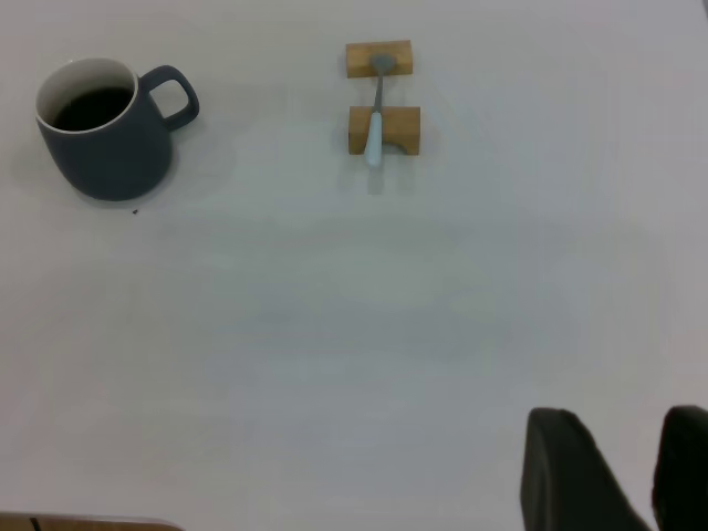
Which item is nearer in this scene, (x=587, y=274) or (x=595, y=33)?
(x=587, y=274)

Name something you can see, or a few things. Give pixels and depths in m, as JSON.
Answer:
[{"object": "cup", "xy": [104, 144], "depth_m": 0.514}]

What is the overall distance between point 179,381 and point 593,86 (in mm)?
444

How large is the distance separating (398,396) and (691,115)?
371 millimetres

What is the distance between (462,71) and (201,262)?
11.83 inches

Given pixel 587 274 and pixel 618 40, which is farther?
pixel 618 40

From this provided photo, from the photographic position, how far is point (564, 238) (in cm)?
54.4

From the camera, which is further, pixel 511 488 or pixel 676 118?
pixel 676 118

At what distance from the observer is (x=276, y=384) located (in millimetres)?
490

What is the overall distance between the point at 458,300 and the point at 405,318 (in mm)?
44

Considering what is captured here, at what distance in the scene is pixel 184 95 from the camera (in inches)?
24.37

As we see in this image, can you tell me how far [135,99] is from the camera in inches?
20.14

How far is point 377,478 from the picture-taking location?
0.458 metres

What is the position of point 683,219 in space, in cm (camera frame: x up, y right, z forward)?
(4.2, 27.2, 55.2)

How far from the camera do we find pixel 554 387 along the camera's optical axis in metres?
0.487

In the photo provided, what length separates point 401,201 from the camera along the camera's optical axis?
1.846ft

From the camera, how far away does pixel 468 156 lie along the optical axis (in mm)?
584

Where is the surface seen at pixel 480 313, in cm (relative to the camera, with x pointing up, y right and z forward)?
(-3.2, 10.1, 51.4)
